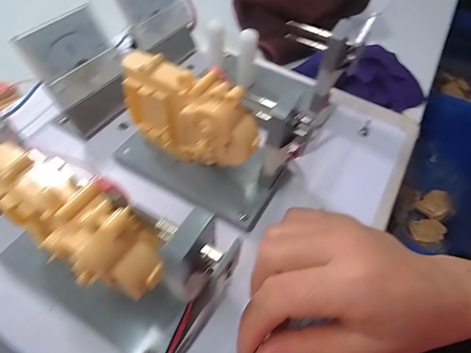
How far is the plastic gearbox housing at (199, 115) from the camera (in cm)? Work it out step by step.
Edge pixels: (124, 95), (258, 129)
Actual span ≈ 9.2 cm
Span in pixels = √((258 - 124)² + (129 - 95)²) = 138 px
Focal length ≈ 330 px
Distance = focal length · actual span / span in pixels = 330 · 9.2 / 138 = 22.0 cm
